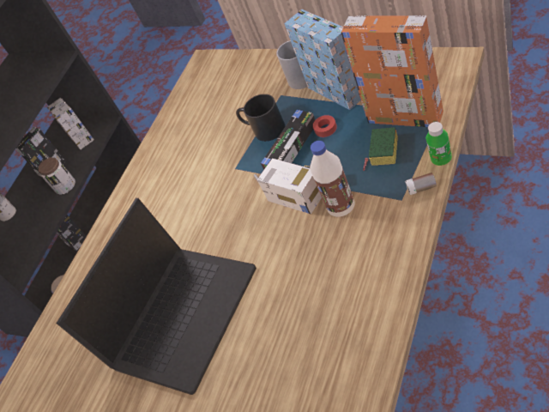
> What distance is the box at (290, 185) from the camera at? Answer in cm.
The scene depth at the box at (290, 185) is 154 cm.
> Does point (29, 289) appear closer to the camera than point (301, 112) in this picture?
no
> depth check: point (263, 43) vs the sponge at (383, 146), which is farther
Of the two, point (263, 43) and the sponge at (383, 146), the farther is point (263, 43).
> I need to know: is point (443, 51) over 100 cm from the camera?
yes
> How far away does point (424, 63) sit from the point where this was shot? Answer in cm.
The camera is separated from point (424, 63) by 147 cm.
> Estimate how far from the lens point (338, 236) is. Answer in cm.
The camera sees point (338, 236) at a depth of 151 cm.
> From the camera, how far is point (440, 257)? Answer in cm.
In this image, the depth of point (440, 257) is roughly 219 cm.
